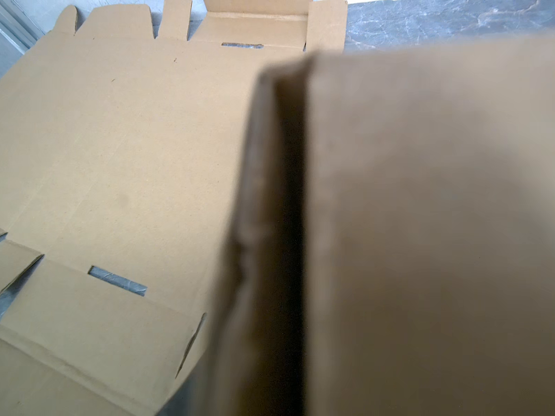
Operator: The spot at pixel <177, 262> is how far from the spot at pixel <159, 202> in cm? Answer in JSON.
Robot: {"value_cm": 5.9}
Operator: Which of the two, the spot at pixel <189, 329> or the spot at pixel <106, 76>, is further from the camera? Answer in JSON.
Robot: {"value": "spot at pixel <106, 76>"}
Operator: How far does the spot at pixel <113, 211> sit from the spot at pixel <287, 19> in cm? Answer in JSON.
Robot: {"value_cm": 29.0}
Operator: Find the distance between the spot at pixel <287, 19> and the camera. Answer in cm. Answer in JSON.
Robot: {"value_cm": 28.9}
